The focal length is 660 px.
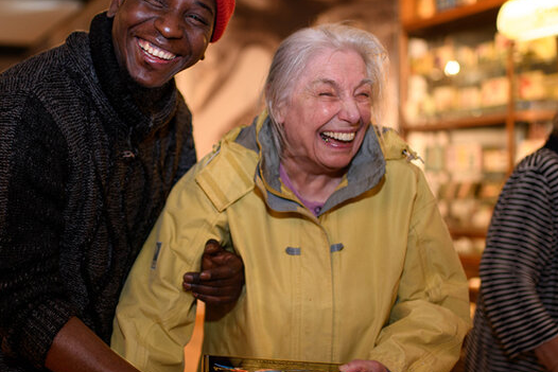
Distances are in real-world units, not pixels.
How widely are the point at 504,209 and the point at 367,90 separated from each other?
0.88 metres

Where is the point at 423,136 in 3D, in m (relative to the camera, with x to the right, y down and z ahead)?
(1.04, -0.36, 4.77)

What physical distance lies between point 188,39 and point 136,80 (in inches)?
6.0

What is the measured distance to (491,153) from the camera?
434 cm

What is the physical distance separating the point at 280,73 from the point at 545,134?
2902 millimetres

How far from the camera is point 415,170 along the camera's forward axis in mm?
1636

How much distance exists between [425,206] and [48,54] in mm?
923

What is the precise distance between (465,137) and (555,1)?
172cm

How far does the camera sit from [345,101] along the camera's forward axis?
5.06 ft

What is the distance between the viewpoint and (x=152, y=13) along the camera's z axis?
1441 millimetres

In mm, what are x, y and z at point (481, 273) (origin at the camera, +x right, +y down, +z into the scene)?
(683, 298, 2230)

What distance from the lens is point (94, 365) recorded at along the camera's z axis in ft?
4.01

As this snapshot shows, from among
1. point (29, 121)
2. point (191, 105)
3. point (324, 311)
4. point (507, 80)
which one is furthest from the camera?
point (191, 105)

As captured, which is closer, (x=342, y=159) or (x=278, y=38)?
(x=342, y=159)

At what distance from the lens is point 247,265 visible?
4.86ft

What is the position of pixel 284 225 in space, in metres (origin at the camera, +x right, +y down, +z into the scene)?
(0.01, 0.09, 1.52)

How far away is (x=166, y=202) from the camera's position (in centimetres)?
161

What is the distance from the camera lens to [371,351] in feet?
4.55

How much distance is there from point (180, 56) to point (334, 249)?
0.56 metres

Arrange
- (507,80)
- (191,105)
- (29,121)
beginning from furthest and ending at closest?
(191,105) > (507,80) > (29,121)

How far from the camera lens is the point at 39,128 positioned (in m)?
1.26

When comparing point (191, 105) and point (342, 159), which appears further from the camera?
point (191, 105)

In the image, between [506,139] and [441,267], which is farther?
[506,139]
